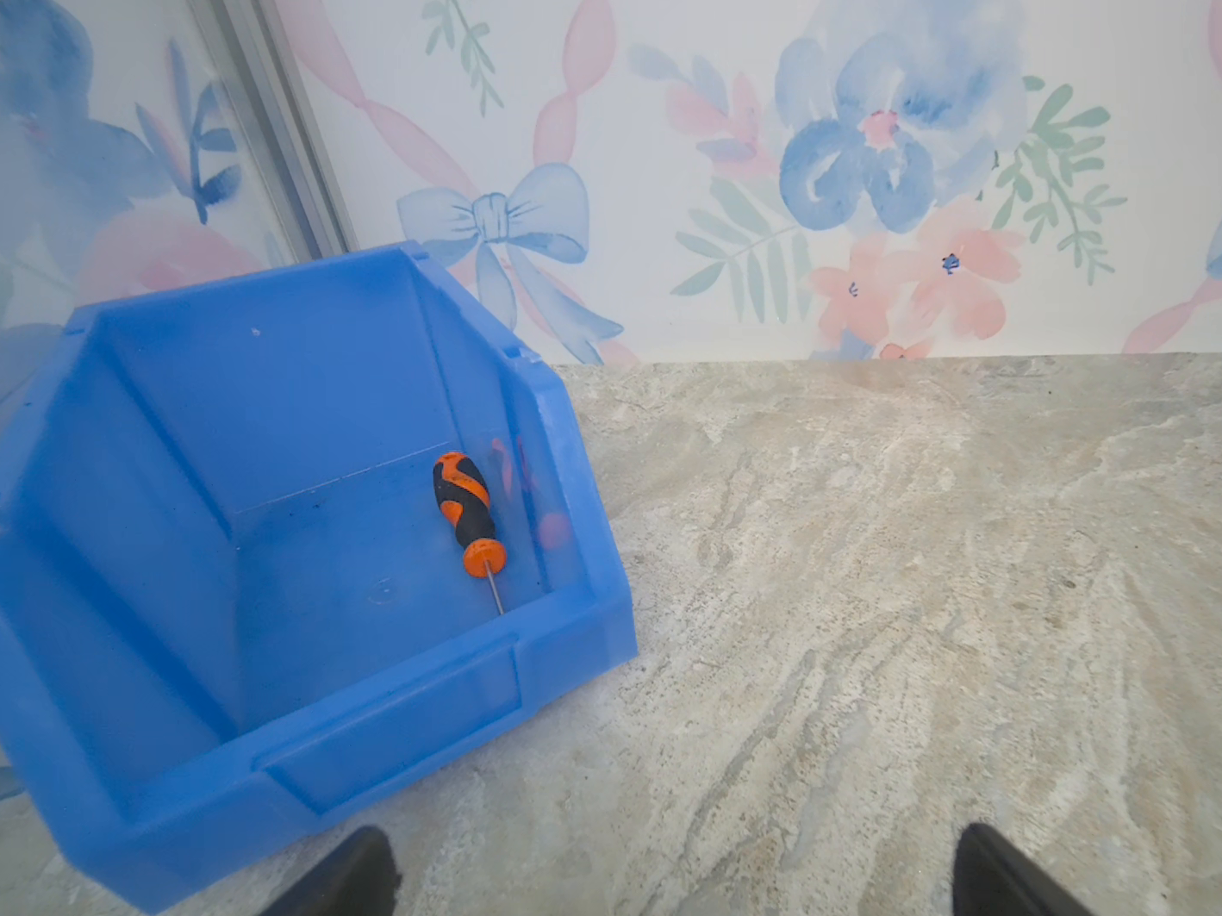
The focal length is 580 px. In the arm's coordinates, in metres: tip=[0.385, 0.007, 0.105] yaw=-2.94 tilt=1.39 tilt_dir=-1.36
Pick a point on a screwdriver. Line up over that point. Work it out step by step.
Screwdriver: at (468, 513)
Going straight down, the gripper lands: below the image
Gap right in the image: about -0.102 m
Gap up in the image: about 0.183 m
Image right, in the arm's axes = (cos(yaw), sin(yaw)) = (cos(-2.94), sin(-2.94)) = (-0.980, -0.200)
Image up, in the arm's axes = (-sin(yaw), cos(yaw)) = (0.200, -0.980)
Move = gap right * image right + gap up * image up = -0.102 * (-0.980, -0.200) + 0.183 * (0.200, -0.980) = (0.137, -0.159) m
Target = tip + move = (0.385, 0.007) + (0.137, -0.159) = (0.522, -0.152) m
Distance to move = sqrt(0.137^2 + (-0.159)^2) = 0.210 m
Lined up to begin with (within 0.02 m)? 0.210 >= 0.02, so no
